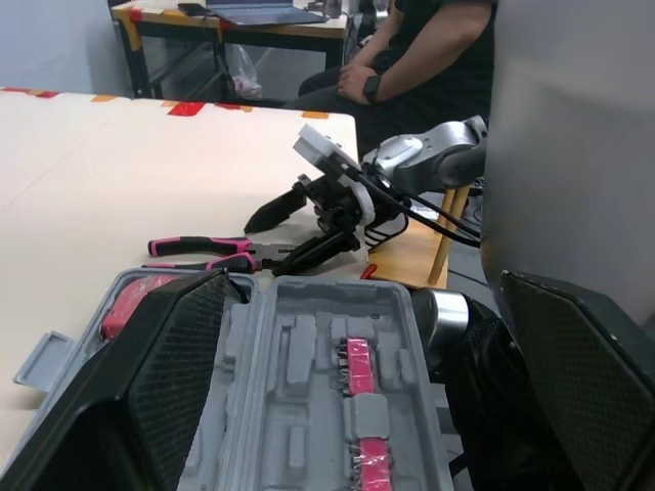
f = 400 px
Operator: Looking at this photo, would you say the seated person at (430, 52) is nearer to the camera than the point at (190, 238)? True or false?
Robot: False.
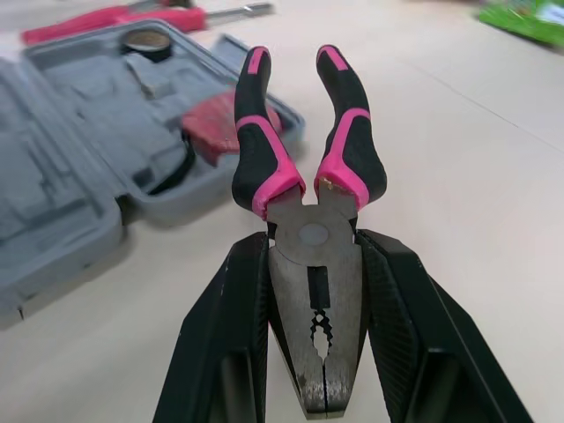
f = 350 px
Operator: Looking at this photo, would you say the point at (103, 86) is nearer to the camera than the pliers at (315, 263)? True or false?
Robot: False.
